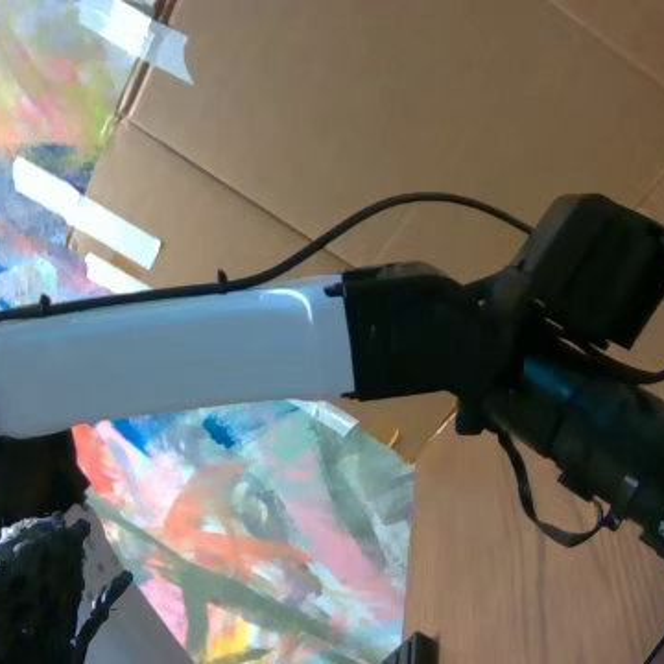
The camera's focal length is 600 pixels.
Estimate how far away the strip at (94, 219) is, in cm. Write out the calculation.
True span ~ 23.7 cm
Opposite edges: (13, 169), (156, 257)
Span in the image = sqrt((156 - 13)**2 + (257 - 169)**2) = 168 px
Depth = focal length * true span / span in the image = 600 * 23.7 / 168 = 84.6 cm
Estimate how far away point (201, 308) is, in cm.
27.2
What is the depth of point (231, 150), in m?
0.78
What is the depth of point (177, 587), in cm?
114.7
